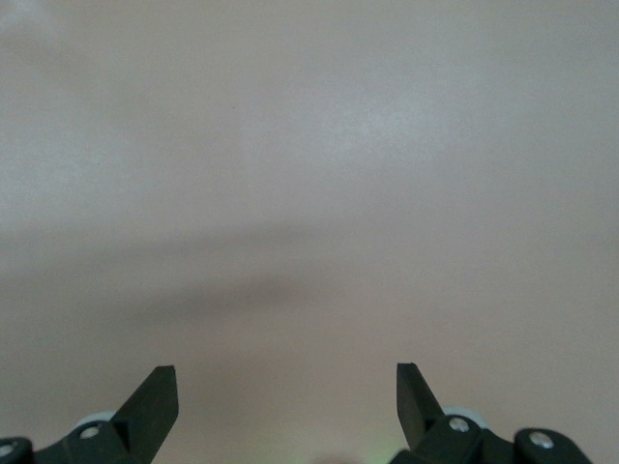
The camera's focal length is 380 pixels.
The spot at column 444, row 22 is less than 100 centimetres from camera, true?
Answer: Yes
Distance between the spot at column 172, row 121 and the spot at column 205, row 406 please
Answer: 51.1 centimetres
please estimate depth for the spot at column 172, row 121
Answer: 60.2 centimetres
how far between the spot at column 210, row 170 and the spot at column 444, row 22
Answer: 43.3 centimetres
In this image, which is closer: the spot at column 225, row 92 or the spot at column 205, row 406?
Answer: The spot at column 225, row 92
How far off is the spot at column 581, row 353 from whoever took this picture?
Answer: 65.6 centimetres
